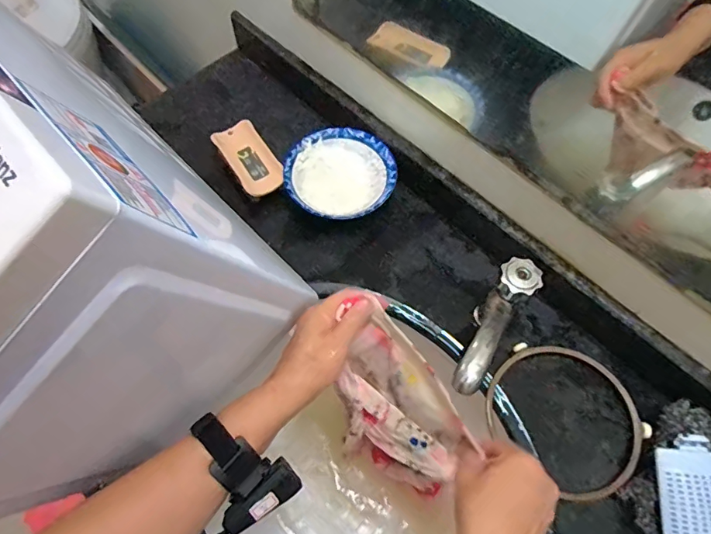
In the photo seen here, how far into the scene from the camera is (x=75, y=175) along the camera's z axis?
183 mm

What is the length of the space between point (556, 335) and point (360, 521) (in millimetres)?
317

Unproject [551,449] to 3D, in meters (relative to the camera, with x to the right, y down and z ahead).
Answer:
(0.203, 0.190, 0.504)

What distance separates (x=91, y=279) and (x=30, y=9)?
4.635ft

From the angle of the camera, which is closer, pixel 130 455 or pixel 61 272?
pixel 61 272

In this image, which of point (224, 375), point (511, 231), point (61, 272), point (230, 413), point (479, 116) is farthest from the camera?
point (479, 116)

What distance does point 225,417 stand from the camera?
14.73 inches

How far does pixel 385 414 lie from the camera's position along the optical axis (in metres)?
0.463

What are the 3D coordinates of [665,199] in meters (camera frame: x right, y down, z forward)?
(0.492, -0.107, 0.787)

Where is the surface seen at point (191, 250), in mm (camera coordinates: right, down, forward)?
(-91, -9, 254)

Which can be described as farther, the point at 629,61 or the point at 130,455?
the point at 629,61

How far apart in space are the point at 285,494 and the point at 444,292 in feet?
0.981

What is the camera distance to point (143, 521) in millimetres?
326

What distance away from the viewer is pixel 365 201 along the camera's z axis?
0.616 m

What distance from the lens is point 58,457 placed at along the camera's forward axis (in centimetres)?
33.1

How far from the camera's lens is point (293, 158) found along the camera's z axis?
612mm

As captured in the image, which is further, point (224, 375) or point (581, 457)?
point (581, 457)

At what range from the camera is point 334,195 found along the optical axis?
0.615 m

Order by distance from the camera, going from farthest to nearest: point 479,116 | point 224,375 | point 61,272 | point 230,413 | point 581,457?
point 479,116
point 581,457
point 224,375
point 230,413
point 61,272

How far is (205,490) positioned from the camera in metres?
0.354

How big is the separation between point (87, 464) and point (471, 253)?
0.452 m

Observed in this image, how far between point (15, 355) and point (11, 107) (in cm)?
11.5

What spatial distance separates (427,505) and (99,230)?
50.4cm
